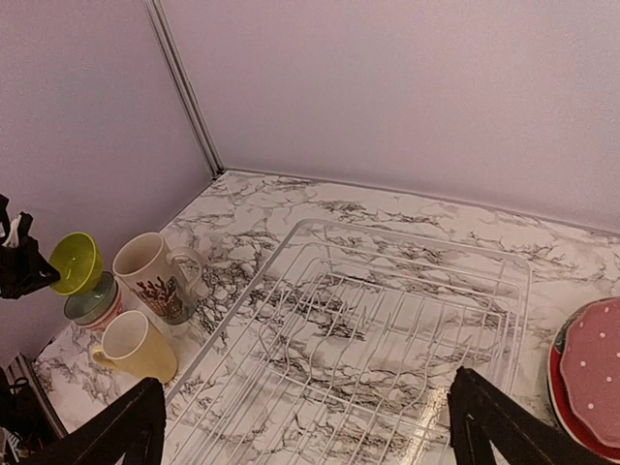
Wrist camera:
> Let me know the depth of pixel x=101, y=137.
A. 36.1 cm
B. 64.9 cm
B
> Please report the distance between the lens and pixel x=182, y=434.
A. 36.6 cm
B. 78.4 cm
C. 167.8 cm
A
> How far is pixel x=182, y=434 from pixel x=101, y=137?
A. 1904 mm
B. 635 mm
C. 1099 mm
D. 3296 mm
B
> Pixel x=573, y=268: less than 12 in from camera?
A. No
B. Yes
A
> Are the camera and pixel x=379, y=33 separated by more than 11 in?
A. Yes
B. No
A
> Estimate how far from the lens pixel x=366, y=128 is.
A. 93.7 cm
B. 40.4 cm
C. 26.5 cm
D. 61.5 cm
D
